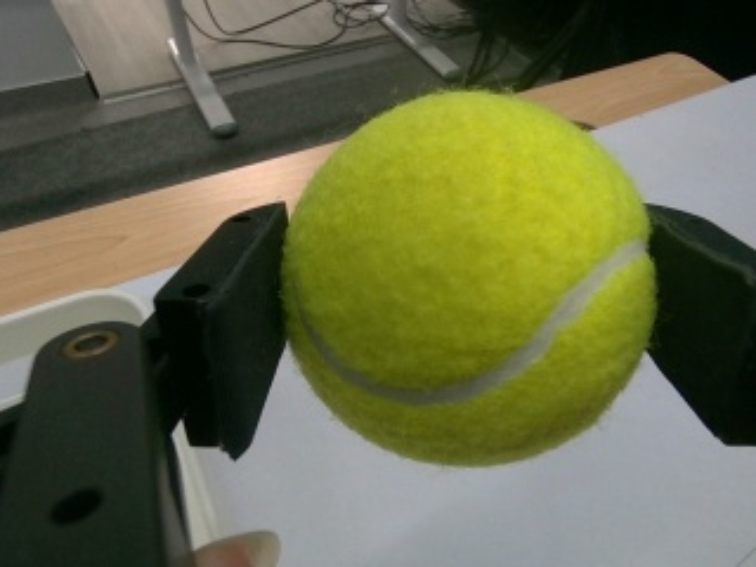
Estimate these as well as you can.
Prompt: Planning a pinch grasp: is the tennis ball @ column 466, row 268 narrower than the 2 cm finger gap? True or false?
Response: false

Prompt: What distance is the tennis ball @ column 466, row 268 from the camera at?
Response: 61 mm

